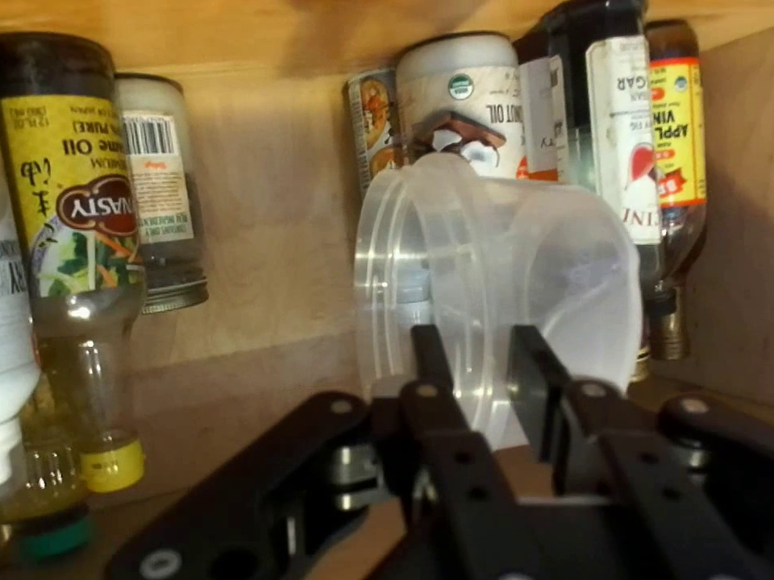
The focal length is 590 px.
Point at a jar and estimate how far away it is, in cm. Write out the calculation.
Pixel: (151, 101)
Opposite edges: (149, 75), (177, 308)
Apparent size = √((177 − 149)² + (308 − 75)²) = 235 px
Physical size ≈ 13.9 cm
Distance = focal length × physical size ÷ apparent size = 590 × 13.9 ÷ 235 = 34.9 cm
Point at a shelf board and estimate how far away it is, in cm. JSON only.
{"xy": [272, 37], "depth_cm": 31.5}
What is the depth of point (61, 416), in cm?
30.2
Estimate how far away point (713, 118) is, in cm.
46.9
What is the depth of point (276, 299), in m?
0.451
